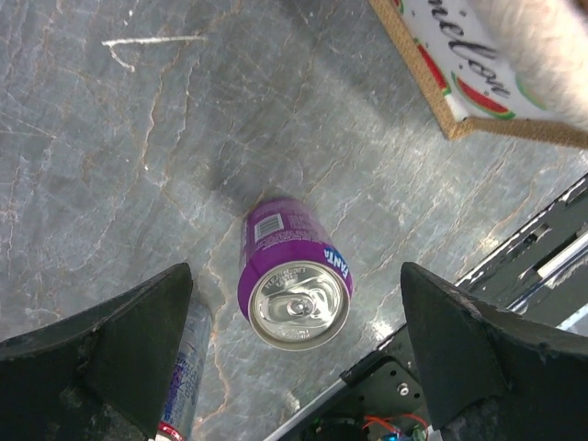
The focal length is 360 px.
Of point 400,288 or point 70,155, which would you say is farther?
point 400,288

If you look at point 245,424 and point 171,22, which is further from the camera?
point 245,424

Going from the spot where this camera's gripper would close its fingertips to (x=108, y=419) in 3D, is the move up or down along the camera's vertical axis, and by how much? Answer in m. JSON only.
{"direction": "down", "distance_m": 0.028}

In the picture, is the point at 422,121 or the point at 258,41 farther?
the point at 422,121

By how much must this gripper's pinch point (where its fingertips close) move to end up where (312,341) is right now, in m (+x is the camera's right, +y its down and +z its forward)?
(0.010, 0.049, 0.051)

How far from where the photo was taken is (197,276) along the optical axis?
298 millimetres

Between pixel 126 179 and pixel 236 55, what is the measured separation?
12.2 cm

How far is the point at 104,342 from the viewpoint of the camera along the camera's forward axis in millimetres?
81

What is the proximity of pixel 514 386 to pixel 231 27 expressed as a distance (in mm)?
258

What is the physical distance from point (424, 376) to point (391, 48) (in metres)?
0.231

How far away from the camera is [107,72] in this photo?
24.6 cm

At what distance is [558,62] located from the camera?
0.135m

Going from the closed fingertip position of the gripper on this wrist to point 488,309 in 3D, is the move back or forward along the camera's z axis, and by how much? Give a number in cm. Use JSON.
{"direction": "back", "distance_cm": 5.7}

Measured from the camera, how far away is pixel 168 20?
0.241 m

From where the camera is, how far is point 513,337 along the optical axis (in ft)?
0.231

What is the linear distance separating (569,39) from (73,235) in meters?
0.321

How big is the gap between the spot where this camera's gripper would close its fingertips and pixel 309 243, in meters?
0.043

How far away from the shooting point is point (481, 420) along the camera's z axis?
0.081 meters

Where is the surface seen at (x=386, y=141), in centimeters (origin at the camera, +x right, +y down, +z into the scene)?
(6.8, -6.2, 28.2)

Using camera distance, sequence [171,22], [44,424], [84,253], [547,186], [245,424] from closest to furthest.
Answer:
[44,424] < [171,22] < [84,253] < [547,186] < [245,424]

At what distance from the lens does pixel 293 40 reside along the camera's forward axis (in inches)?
9.98

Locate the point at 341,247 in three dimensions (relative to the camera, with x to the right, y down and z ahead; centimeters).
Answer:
(3.5, 2.4, 30.5)

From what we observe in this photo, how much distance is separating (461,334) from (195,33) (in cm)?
24.8

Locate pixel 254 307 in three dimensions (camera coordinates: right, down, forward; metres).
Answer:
(-0.023, 0.045, 0.185)

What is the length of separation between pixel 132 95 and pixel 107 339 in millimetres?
218

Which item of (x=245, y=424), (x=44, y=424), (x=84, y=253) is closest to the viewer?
(x=44, y=424)

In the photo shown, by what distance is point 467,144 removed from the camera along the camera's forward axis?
0.291 meters
